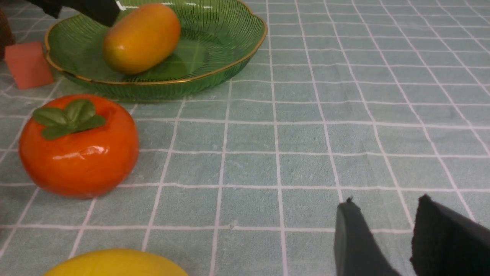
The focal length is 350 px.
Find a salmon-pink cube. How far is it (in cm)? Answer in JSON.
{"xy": [26, 65], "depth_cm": 36.9}
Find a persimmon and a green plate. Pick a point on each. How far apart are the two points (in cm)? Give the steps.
Persimmon: at (78, 148), depth ≈ 23.4 cm
Green plate: at (214, 42), depth ≈ 46.6 cm
Offset across the image ≈ 15.4 cm
Depth offset = 46.6 − 23.4 = 23.2 cm
Total distance = √(offset across the image² + depth offset²) = √(15.4² + 23.2²) = 27.8 cm
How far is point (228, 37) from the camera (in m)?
0.46
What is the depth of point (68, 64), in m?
0.39
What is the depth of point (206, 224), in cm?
25.6
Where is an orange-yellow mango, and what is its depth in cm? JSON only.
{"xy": [142, 38], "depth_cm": 35.9}
